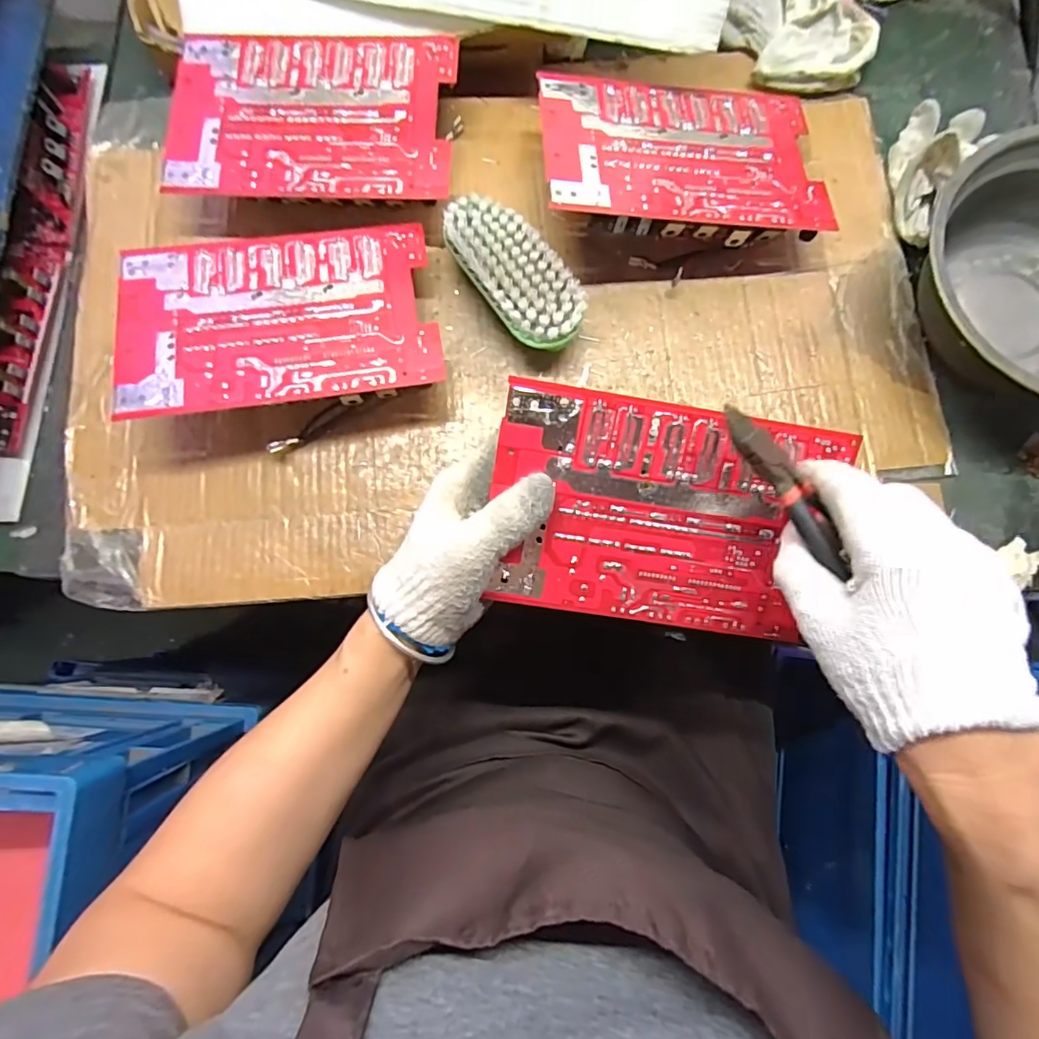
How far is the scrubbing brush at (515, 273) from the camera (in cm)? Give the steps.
Opposite edges: (459, 196), (571, 342)
Real span parallel to the image plane ≈ 12.9 cm
Span in the image = √((571 − 459)² + (342 − 196)²) = 184 px
Focal length ≈ 540 px
Depth = focal length × real span ÷ span in the image = 540 × 12.9 ÷ 184 = 37.9 cm
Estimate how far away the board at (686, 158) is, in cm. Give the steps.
Opposite edges: (544, 165), (829, 195)
Real span parallel to the image plane ≈ 20.4 cm
Span in the image = √((829 − 544)² + (195 − 165)²) = 287 px
Depth = focal length × real span ÷ span in the image = 540 × 20.4 ÷ 287 = 38.4 cm
